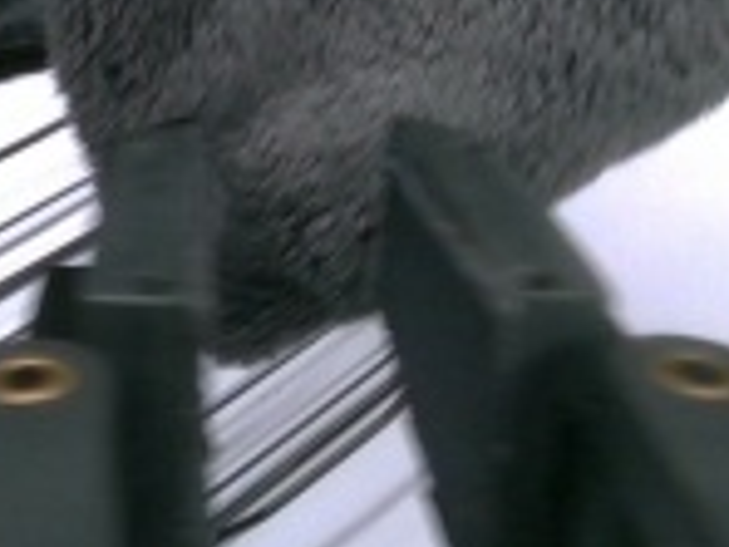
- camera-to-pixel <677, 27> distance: 141 millimeters
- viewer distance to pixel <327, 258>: 133 millimeters
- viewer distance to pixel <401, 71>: 134 millimeters
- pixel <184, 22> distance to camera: 125 millimeters
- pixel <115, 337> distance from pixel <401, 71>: 69 millimeters
